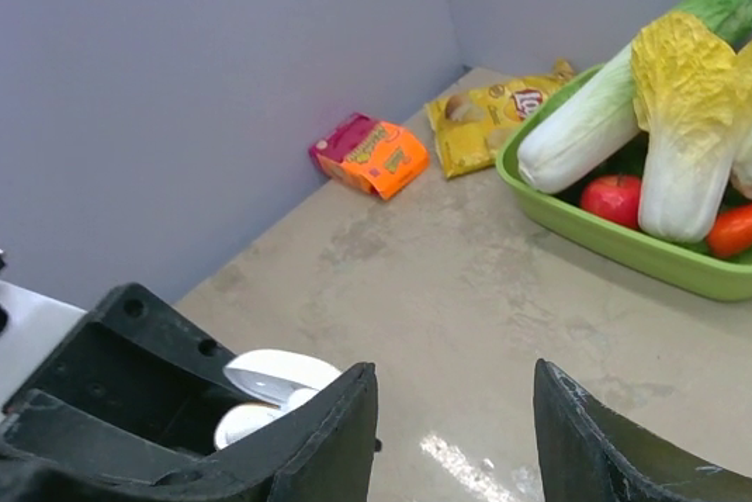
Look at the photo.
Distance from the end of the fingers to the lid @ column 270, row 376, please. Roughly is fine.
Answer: 0.08 metres
